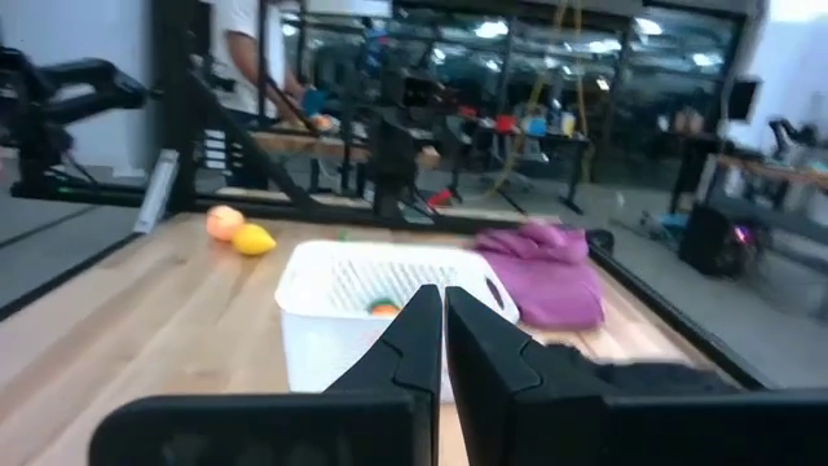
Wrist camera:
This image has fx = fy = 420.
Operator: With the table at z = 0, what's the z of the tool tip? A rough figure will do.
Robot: 198 millimetres.
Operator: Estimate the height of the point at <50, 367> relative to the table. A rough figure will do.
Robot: 0 millimetres.
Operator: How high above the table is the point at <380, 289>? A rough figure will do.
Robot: 38 millimetres.
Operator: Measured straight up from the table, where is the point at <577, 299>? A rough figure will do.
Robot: 26 millimetres.
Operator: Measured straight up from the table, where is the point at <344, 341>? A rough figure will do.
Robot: 64 millimetres.
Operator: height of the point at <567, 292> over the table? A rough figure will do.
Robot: 27 millimetres.
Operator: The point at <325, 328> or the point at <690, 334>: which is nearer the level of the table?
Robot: The point at <690, 334>.
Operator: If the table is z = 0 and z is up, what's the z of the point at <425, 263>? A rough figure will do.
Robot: 70 millimetres.
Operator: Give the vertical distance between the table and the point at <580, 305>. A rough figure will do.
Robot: 22 millimetres.
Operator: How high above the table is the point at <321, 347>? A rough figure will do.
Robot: 57 millimetres.
